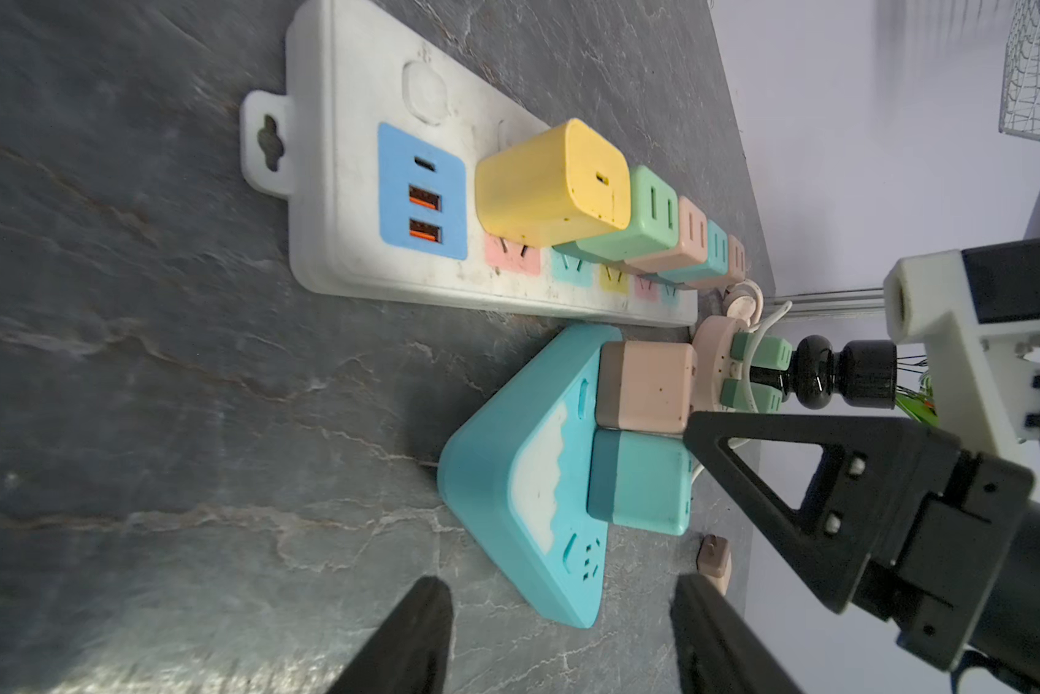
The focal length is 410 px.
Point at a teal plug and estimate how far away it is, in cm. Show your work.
Position in the image: (639, 481)
Opposite edges: (590, 476), (691, 488)
Size in pixels = sqrt((691 - 590)^2 + (488 - 476)^2) = 102 px
Actual size ≈ 4.6 cm
Depth = focal length * actual size / size in pixels = 410 * 4.6 / 102 = 18.5 cm
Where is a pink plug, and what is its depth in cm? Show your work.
Position in the image: (646, 385)
Opposite edges: (598, 381), (692, 391)
Size in pixels = sqrt((692 - 598)^2 + (391 - 381)^2) = 95 px
Actual size ≈ 4.3 cm
Depth = focal length * actual size / size in pixels = 410 * 4.3 / 95 = 18.6 cm
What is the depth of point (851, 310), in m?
0.815
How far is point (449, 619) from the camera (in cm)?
10.5
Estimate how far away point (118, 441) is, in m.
0.099
